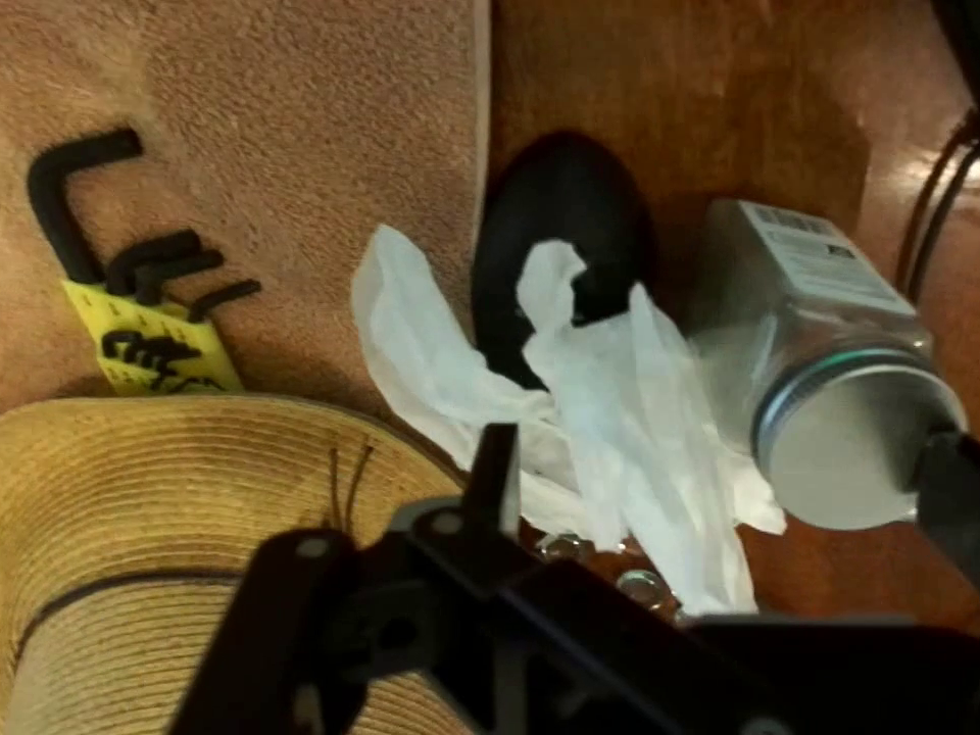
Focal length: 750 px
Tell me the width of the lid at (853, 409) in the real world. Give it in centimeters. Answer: Looks like 3.5 centimeters.
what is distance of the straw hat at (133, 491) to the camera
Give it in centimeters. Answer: About 28.6 centimeters.
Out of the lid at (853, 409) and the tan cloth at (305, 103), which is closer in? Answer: That's the lid.
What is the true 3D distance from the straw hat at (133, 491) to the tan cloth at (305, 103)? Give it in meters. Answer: About 0.161 meters apart.
